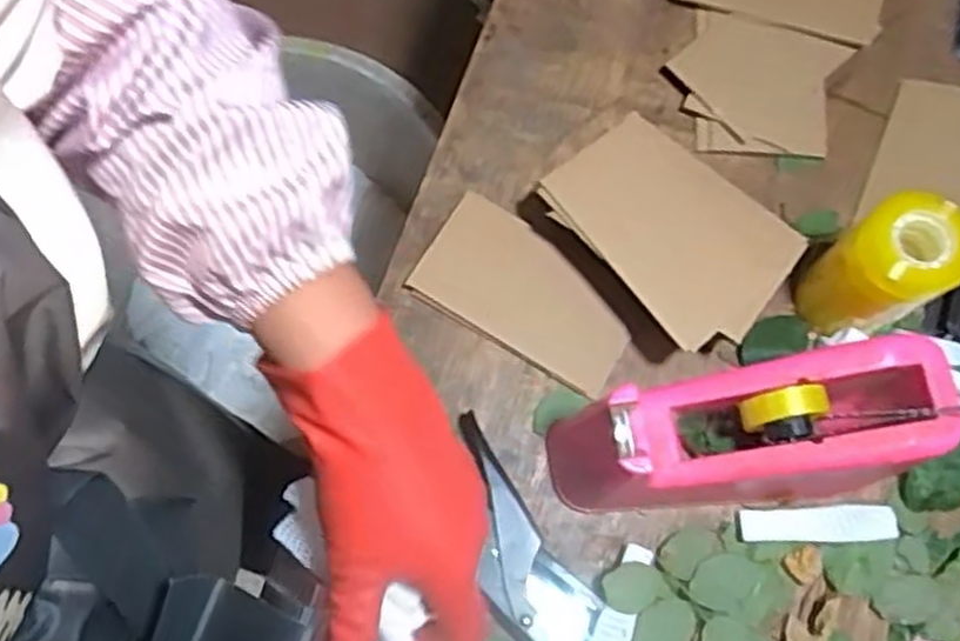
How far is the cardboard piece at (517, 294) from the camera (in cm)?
57.7
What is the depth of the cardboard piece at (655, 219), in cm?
54.2
